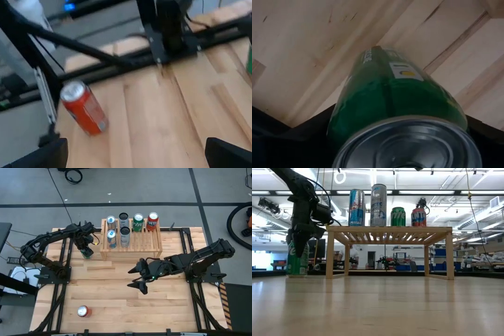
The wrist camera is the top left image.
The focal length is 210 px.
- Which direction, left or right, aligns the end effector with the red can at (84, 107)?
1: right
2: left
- 2
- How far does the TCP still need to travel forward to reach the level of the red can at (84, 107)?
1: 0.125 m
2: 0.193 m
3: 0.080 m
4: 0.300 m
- 4
